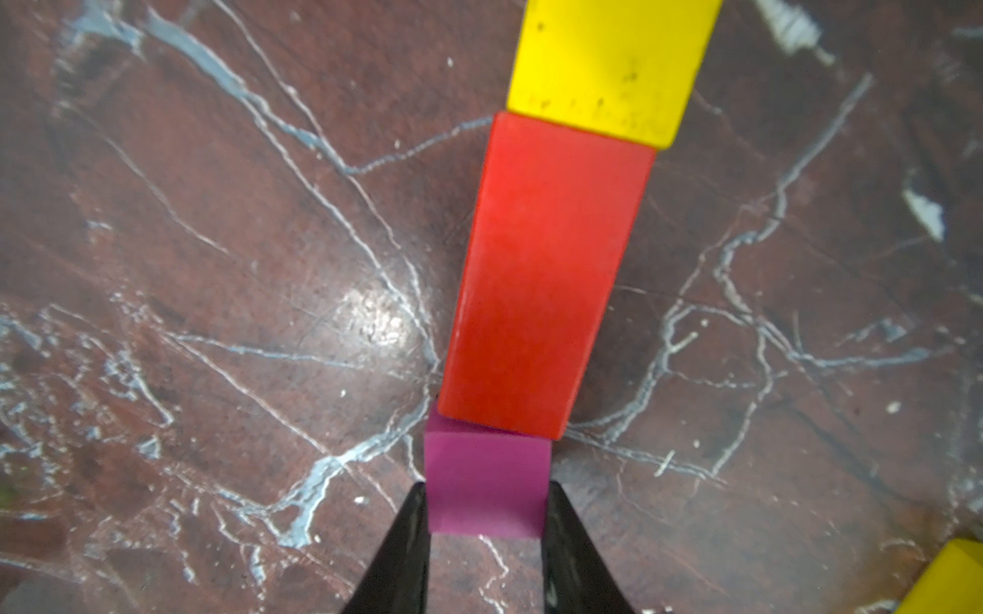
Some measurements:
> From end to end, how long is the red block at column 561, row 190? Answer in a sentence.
Measured along its longest side, the red block at column 561, row 190 is about 59 mm.
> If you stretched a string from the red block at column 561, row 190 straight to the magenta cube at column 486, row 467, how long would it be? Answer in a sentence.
A string stretched from the red block at column 561, row 190 to the magenta cube at column 486, row 467 would measure 61 mm.
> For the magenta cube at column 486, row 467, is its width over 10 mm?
yes
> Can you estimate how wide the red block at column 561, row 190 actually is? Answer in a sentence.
The width of the red block at column 561, row 190 is 29 mm.
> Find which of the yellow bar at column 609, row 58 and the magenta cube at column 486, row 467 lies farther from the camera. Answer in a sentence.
Out of the yellow bar at column 609, row 58 and the magenta cube at column 486, row 467, the one further from the camera is the magenta cube.
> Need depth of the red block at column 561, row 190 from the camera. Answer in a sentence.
By my estimate, the red block at column 561, row 190 is 62 mm from the camera.
